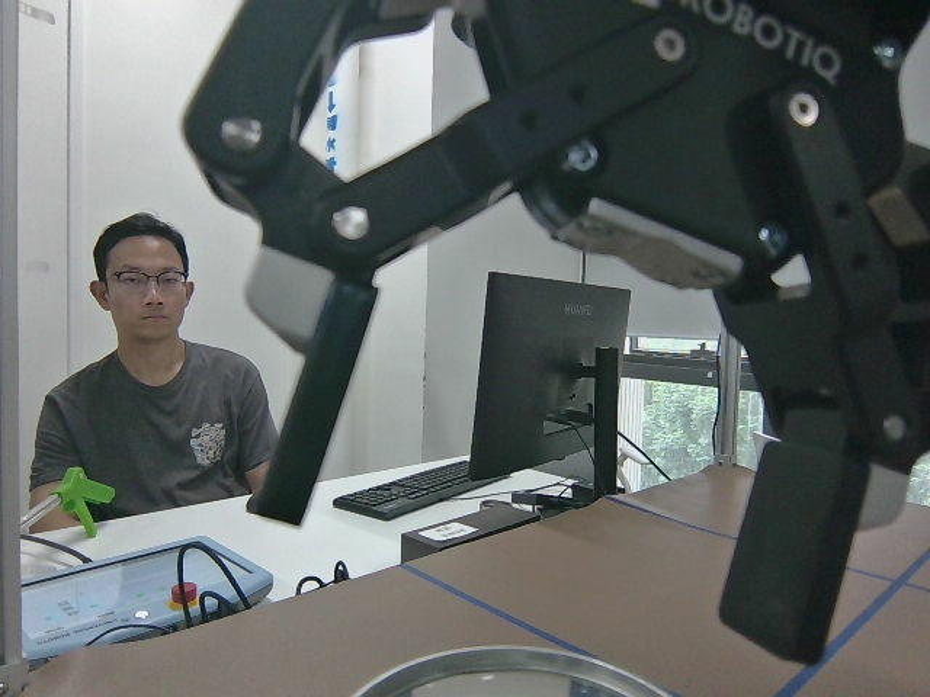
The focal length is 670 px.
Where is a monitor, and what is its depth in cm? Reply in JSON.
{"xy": [554, 334], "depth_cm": 114.2}
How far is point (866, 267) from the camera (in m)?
0.116
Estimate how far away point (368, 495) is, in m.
1.333
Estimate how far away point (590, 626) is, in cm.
62.9
